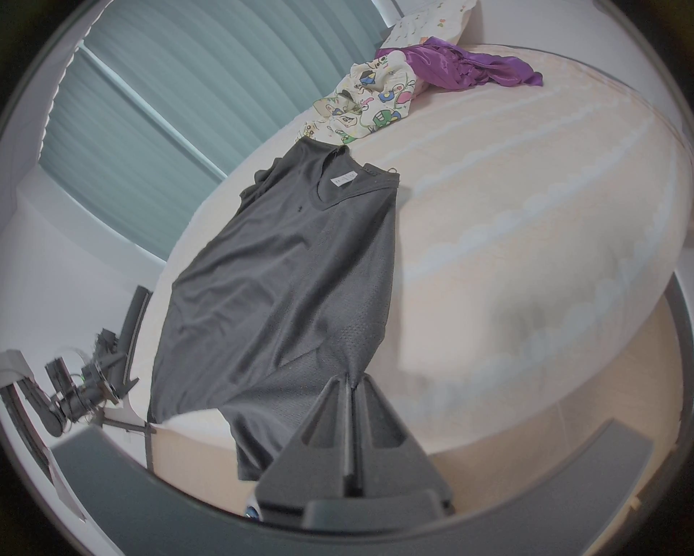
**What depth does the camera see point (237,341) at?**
18.3 cm

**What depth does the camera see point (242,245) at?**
25.0 cm

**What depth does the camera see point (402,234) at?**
13.8 cm

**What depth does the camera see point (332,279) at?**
13.9 cm

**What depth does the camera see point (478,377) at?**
7.8 cm

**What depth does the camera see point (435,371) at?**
8.9 cm

